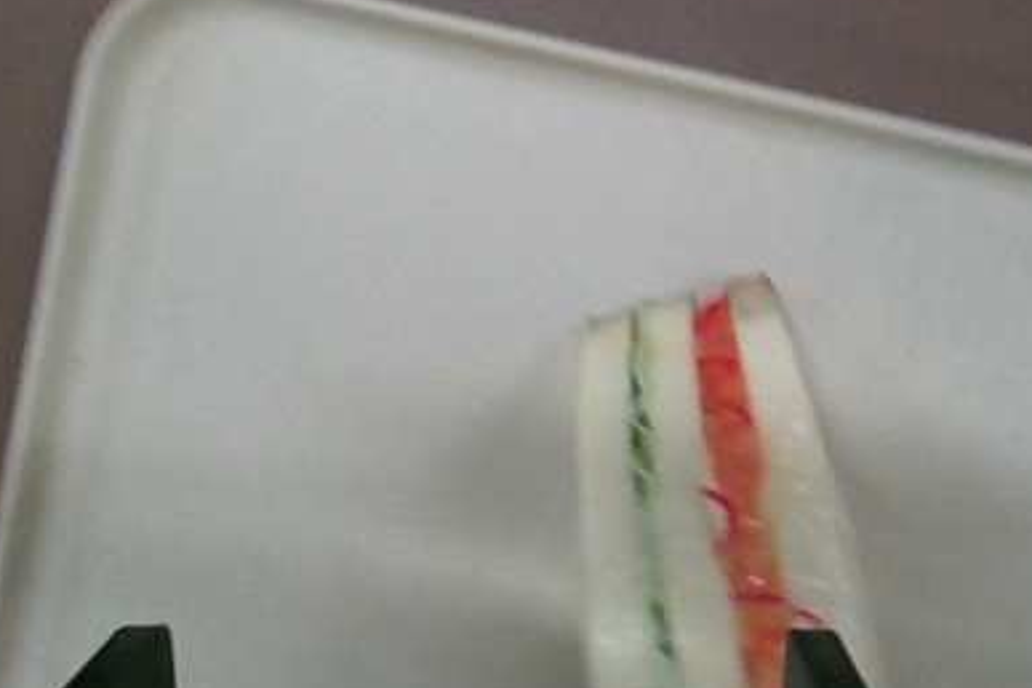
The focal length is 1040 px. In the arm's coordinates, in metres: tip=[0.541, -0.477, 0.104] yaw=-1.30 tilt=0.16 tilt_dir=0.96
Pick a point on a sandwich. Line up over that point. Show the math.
Sandwich: at (705, 566)
Going straight down, the gripper lands at: (552, 506)
Gap right in the picture ≈ 0.037 m
Gap up in the picture ≈ -0.008 m
Picture right, in the arm's axes = (cos(yaw), sin(yaw)) = (cos(-1.30), sin(-1.30)) = (0.267, -0.964)
Picture up, in the arm's axes = (-sin(yaw), cos(yaw)) = (0.964, 0.267)
Move = gap right × picture right + gap up × picture up = 0.037 × (0.267, -0.964) + (-0.008) × (0.964, 0.267) = (0.002, -0.038) m
Goal = tip + move = (0.541, -0.477) + (0.002, -0.038) = (0.543, -0.515) m
Length of the move = √(0.002² + (-0.038)²) = 0.038 m
Already lined up (within 0.02 m)? 0.038 ≥ 0.02, so no
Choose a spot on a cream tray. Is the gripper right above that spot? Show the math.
Cream tray: at (321, 326)
Going straight down, the gripper lands at: (552, 506)
Gap right in the picture ≈ -0.058 m
Gap up in the picture ≈ 0.045 m
Picture right, in the arm's axes = (cos(yaw), sin(yaw)) = (cos(-1.30), sin(-1.30)) = (0.267, -0.964)
Picture up, in the arm's axes = (-sin(yaw), cos(yaw)) = (0.964, 0.267)
Move = gap right × picture right + gap up × picture up = -0.058 × (0.267, -0.964) + 0.045 × (0.964, 0.267) = (0.028, 0.068) m
Goal = tip + move = (0.541, -0.477) + (0.028, 0.068) = (0.569, -0.409) m
Length of the move = √(0.028² + 0.068²) = 0.074 m
Lined up (within 0.02 m)? 0.074 ≥ 0.02, so no
